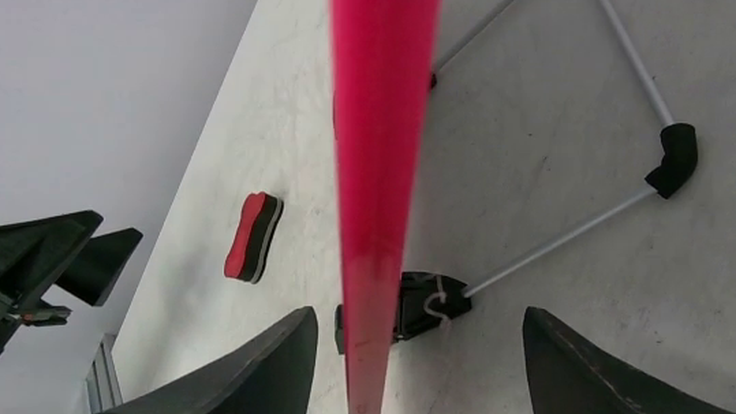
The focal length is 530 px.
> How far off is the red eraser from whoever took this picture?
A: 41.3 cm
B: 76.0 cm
A
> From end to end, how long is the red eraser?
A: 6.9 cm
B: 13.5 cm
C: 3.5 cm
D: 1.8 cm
A
